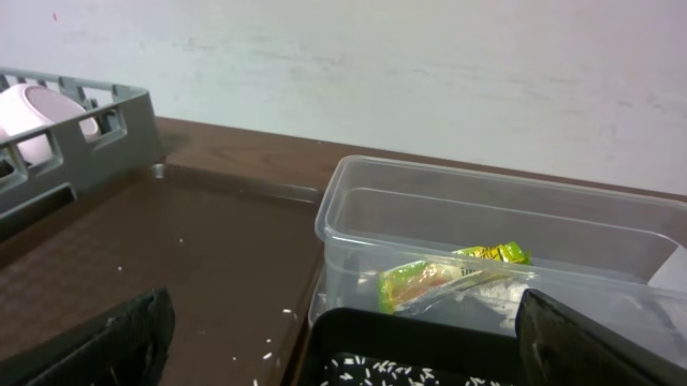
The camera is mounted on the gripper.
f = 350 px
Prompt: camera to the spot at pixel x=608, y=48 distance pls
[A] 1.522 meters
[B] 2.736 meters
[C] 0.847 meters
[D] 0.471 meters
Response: [D]

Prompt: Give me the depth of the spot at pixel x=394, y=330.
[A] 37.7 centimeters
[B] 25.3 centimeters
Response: [B]

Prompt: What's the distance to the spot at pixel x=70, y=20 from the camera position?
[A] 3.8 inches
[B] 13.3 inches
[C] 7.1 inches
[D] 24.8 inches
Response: [D]

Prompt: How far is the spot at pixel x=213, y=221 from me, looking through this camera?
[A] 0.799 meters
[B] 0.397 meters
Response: [B]

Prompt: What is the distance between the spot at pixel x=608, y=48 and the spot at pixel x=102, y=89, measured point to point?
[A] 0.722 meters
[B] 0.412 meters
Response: [A]

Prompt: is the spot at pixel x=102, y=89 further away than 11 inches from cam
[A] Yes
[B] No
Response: [A]

